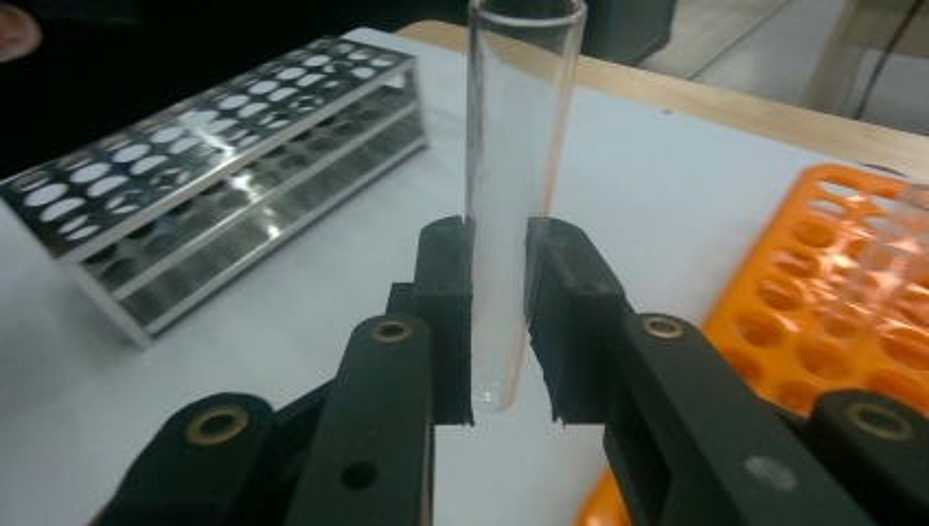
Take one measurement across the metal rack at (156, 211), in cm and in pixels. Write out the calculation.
Actual size ~ 23.7 cm
Opposite edges: (66, 271), (376, 48)
Size in pixels = sqrt((376 - 66)**2 + (271 - 48)**2) = 382 px
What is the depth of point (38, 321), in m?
0.288
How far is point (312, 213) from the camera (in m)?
0.320
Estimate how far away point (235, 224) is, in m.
0.278
